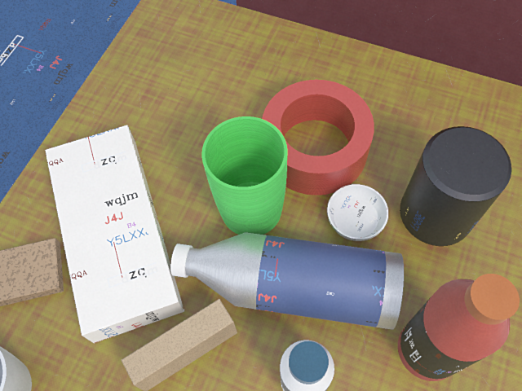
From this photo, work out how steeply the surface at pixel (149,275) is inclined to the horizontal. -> 0°
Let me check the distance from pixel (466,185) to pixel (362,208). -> 130mm
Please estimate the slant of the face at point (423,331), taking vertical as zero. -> 0°
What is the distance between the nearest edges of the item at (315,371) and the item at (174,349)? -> 52mm
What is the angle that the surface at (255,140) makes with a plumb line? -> 1°
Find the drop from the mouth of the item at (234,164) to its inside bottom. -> 110mm
